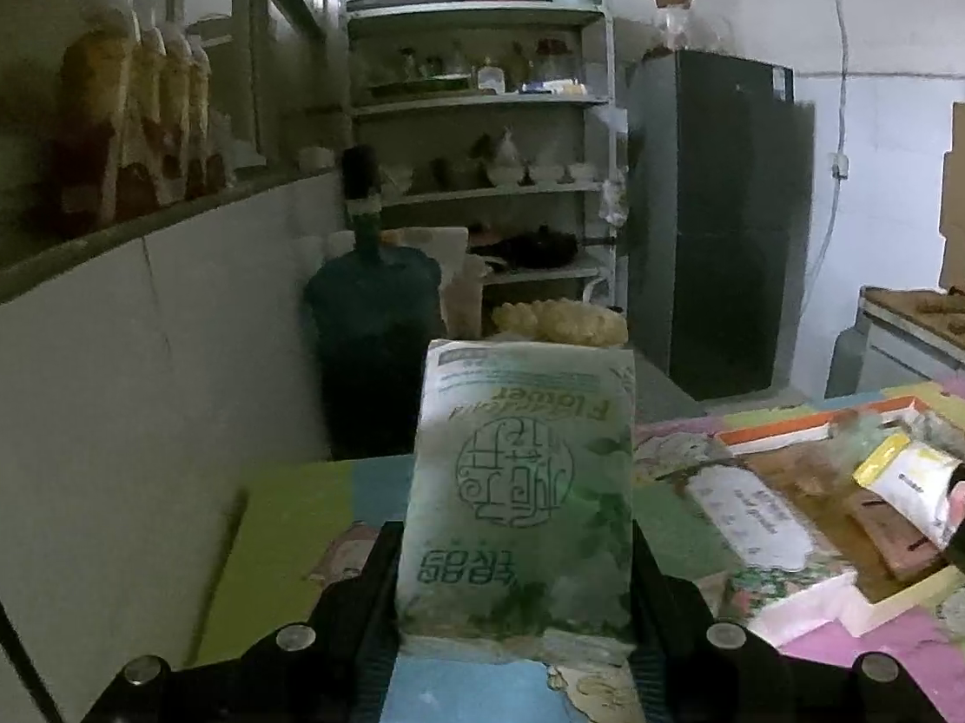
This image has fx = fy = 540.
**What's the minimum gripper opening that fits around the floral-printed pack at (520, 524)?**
0.044 m

